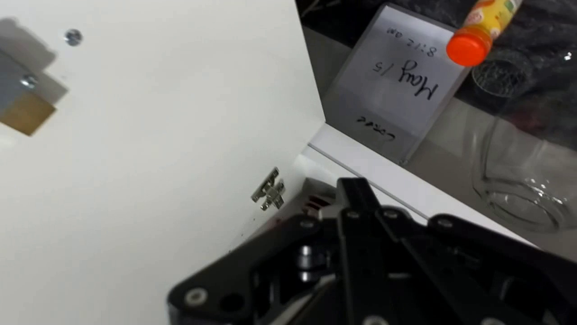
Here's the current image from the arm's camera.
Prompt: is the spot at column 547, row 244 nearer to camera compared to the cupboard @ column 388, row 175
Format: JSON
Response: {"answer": false}

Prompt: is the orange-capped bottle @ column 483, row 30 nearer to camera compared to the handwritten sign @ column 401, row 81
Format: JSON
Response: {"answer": true}

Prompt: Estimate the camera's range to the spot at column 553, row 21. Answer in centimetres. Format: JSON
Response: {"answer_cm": 64.3}

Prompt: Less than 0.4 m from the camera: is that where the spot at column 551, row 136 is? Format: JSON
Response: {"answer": false}

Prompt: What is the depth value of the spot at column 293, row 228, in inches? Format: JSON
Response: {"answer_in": 4.6}

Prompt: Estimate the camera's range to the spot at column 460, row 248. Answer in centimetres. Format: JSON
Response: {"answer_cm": 11.1}

